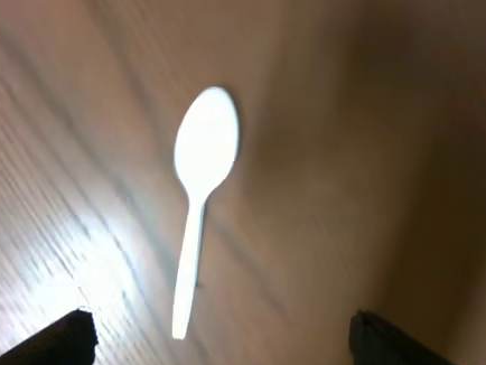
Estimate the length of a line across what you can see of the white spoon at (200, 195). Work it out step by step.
Actual span ≈ 17.3 cm
Endpoints: (185, 335), (212, 88)
Span in pixels = √((212 − 185)² + (335 − 88)²) = 248 px
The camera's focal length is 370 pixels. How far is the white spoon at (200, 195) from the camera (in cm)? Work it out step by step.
Distance from the camera = focal length × actual span / span in pixels = 370 × 17.3 / 248 = 25.8 cm
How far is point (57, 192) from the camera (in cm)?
24.7
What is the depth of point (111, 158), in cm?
24.6
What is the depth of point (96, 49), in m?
0.238
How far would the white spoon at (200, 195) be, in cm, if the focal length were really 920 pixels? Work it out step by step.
Distance from the camera = focal length × actual span / span in pixels = 920 × 17.3 / 248 = 64.2 cm
